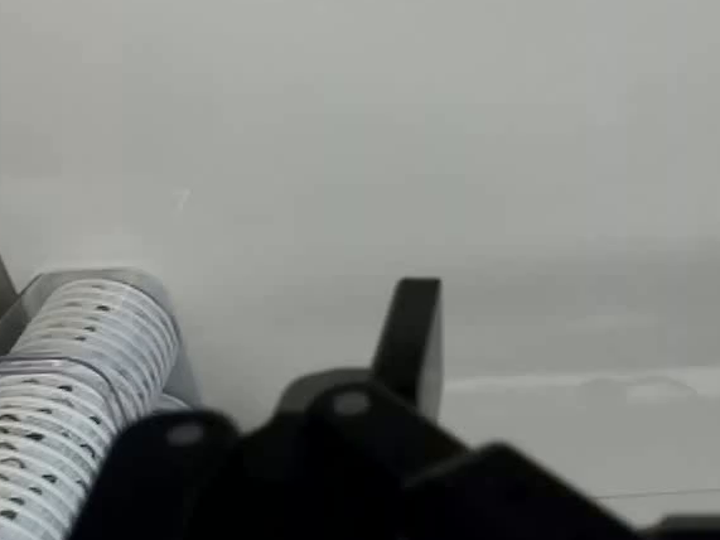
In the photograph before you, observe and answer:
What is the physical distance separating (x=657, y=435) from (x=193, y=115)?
1.234 feet

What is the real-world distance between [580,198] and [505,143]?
5.8cm

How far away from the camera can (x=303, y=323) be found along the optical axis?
63.2 cm

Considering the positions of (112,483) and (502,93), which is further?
(502,93)

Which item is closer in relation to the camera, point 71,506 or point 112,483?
point 112,483

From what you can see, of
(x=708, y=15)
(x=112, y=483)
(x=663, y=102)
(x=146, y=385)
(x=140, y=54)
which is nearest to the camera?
(x=112, y=483)

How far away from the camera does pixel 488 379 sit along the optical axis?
2.073ft

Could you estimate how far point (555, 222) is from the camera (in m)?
0.55

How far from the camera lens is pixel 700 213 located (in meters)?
0.53

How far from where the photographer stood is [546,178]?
1.747 feet

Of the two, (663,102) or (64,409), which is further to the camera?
(64,409)

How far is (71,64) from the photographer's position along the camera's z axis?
549mm

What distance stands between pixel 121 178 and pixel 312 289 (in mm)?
134

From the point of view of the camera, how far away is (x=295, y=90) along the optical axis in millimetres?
531

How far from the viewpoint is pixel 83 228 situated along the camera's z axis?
61.8 centimetres

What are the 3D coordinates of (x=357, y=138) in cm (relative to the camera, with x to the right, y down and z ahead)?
(-0.1, -7.7, 54.1)

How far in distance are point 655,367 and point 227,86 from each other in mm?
326

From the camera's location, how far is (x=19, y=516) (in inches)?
19.47

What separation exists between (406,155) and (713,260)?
0.20m

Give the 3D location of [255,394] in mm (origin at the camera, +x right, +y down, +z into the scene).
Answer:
(-71, 86, 677)

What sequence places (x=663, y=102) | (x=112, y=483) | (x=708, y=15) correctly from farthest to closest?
(x=663, y=102) > (x=708, y=15) > (x=112, y=483)

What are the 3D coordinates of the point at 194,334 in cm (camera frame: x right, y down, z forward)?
(-10.8, 4.3, 65.5)

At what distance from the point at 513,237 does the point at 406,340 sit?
0.43m
